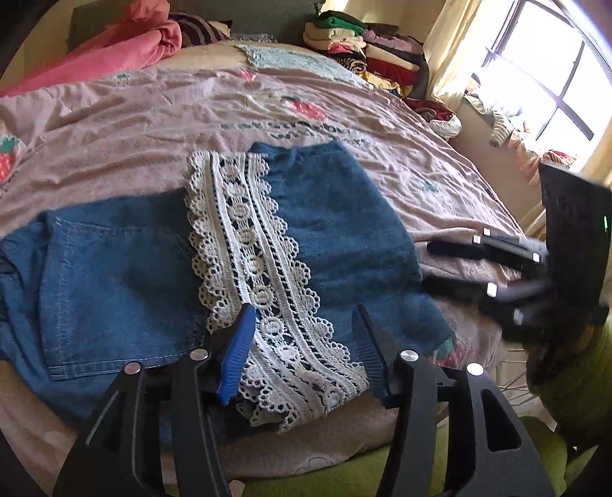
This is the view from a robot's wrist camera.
Estimate how far from the lens the surface at (334, 335) is.
That's 14.2cm.
Estimate how far from the lens the surface at (221, 237) is.
That's 13.8cm.
Estimate how far from the lens the surface at (337, 52) is.
That's 119.6cm.
